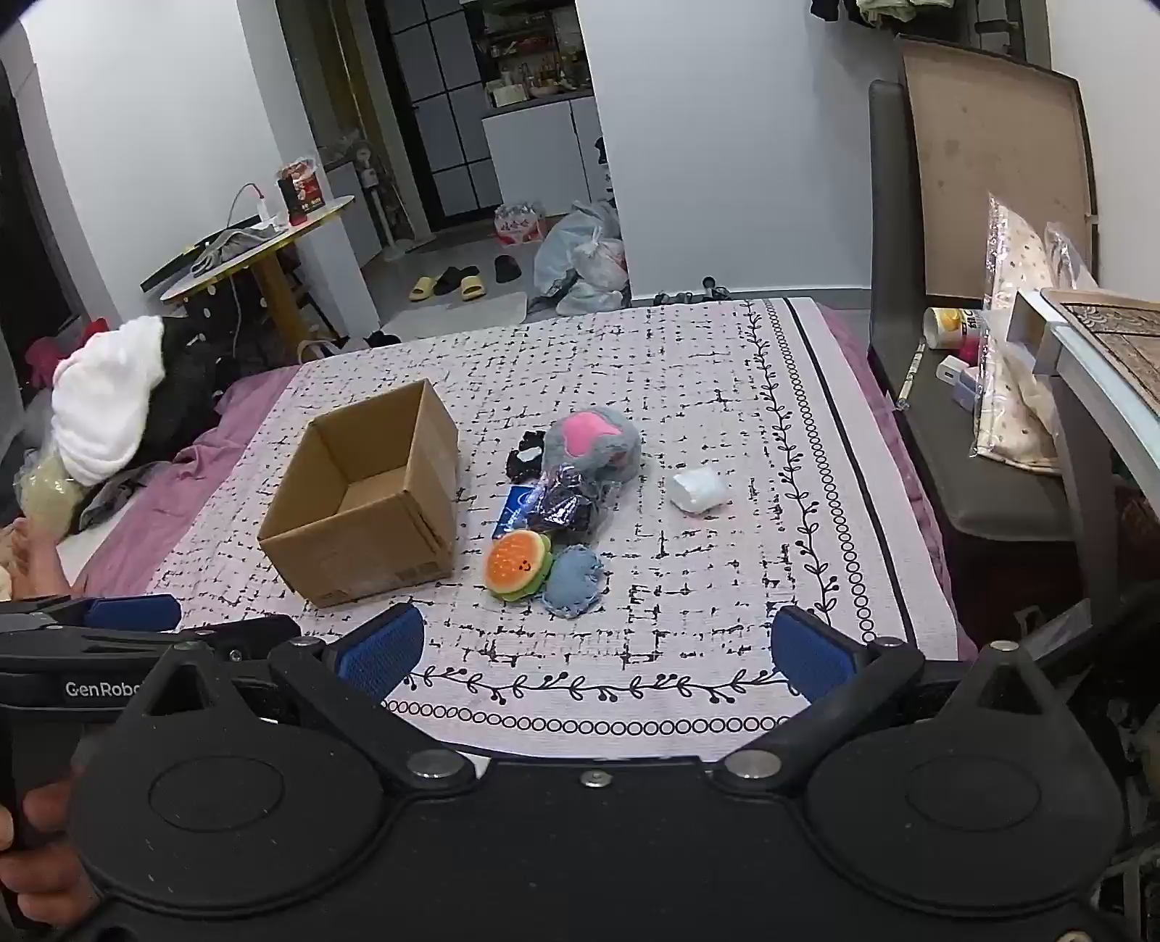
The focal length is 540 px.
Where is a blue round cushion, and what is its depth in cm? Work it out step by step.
Pixel: (575, 580)
Endpoints: (562, 616), (589, 548)
Apparent size = sqrt((589 - 562)**2 + (616 - 548)**2) = 73 px
Physical size ~ 6.0 cm
Depth = focal length * physical size / apparent size = 540 * 6.0 / 73 = 44.4 cm
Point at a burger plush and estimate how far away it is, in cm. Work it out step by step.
Pixel: (517, 564)
Endpoints: (506, 600), (529, 529)
Apparent size = sqrt((529 - 506)**2 + (600 - 529)**2) = 75 px
Physical size ~ 6.1 cm
Depth = focal length * physical size / apparent size = 540 * 6.1 / 75 = 43.9 cm
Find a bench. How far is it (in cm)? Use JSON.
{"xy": [985, 498], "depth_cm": 42.6}
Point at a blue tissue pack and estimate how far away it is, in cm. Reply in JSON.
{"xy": [513, 508], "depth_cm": 48.5}
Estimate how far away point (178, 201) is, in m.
1.298
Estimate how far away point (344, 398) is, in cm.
79.3
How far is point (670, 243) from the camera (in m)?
1.568
